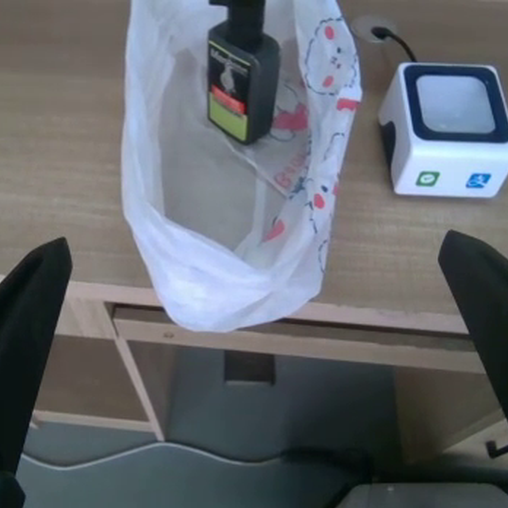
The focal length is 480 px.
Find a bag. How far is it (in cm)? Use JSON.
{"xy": [229, 203], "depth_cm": 43.7}
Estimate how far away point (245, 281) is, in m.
0.32
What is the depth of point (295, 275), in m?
0.34
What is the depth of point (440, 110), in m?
0.42
